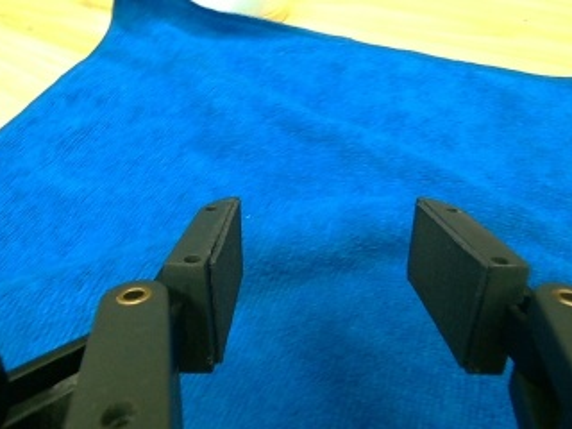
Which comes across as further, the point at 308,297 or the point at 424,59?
the point at 424,59

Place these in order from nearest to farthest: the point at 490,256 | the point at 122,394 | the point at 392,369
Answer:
the point at 122,394, the point at 490,256, the point at 392,369

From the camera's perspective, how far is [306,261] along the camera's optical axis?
0.482 ft

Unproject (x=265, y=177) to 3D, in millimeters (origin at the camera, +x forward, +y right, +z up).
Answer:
(175, -9, 16)

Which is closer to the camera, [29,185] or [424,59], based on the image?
[29,185]

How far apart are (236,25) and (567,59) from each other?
0.197m

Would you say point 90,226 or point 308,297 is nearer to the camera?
point 308,297

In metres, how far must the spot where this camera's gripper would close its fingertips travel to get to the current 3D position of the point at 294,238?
0.038

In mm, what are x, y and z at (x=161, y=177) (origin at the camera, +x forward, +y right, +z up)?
(178, -56, 17)

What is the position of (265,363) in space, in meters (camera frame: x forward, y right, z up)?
(0.133, -0.007, -0.051)

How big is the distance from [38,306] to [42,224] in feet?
0.132

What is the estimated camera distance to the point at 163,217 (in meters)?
0.165

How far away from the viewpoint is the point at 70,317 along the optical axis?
5.60 inches

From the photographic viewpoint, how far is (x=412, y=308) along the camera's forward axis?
0.139 metres

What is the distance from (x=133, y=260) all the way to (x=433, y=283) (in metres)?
0.114

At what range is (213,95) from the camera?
20.9cm

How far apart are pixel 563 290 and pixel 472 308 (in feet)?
0.052

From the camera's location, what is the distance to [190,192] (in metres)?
0.172

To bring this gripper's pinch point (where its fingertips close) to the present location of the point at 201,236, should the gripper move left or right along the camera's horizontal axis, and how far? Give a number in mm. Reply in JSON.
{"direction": "left", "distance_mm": 30}

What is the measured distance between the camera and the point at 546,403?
61mm

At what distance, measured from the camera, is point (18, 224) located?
169 millimetres

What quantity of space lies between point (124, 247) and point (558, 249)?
0.563 ft

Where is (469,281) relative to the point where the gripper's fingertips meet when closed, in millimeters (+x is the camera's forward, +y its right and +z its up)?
(-35, 26, -7)

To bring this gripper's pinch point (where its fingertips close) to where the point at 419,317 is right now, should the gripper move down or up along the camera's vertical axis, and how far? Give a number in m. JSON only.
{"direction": "down", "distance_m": 0.030}

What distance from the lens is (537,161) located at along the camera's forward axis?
0.570ft

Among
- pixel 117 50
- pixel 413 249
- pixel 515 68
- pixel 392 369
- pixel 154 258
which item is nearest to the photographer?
pixel 413 249

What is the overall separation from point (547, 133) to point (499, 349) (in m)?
0.151
